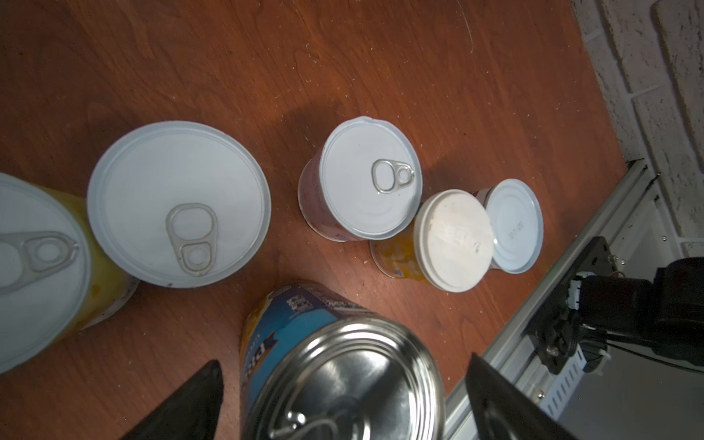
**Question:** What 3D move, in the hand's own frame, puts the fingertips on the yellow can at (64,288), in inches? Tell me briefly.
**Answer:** Head 4.5 inches to the left, 0.9 inches up and 0.8 inches forward.

